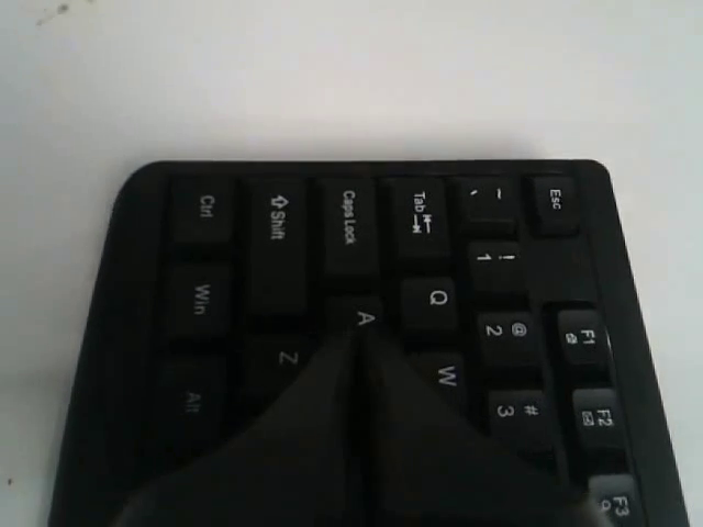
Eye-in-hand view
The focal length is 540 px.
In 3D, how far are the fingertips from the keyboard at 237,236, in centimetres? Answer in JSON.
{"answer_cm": 5.0}

